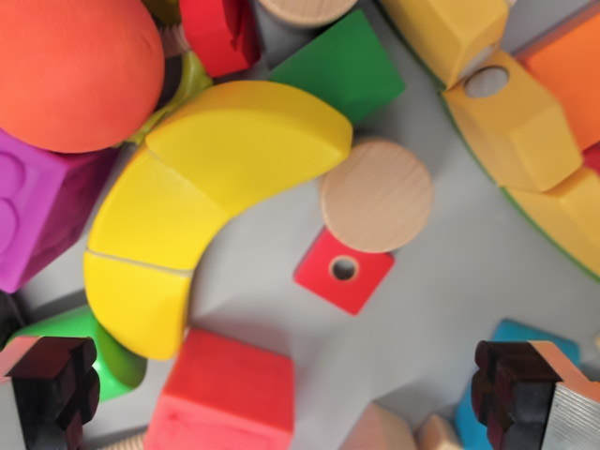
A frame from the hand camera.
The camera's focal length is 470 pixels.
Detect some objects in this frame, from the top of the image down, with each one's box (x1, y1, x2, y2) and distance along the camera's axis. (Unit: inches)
1. orange toy ball: [0, 0, 164, 153]; 5.4 in
2. red block with hole: [180, 0, 261, 77]; 6.3 in
3. orange block: [517, 4, 600, 151]; 7.1 in
4. green block: [270, 10, 405, 123]; 6.7 in
5. yellow toy banana: [84, 82, 352, 359]; 6.2 in
6. purple building block: [0, 130, 118, 292]; 6.4 in
7. round wooden disc: [321, 140, 433, 252]; 6.8 in
8. red block with hole: [294, 229, 394, 315]; 8.8 in
9. green block: [12, 306, 147, 401]; 7.8 in
10. blue block: [455, 320, 580, 450]; 8.9 in
11. red block with hole: [144, 329, 293, 450]; 7.6 in

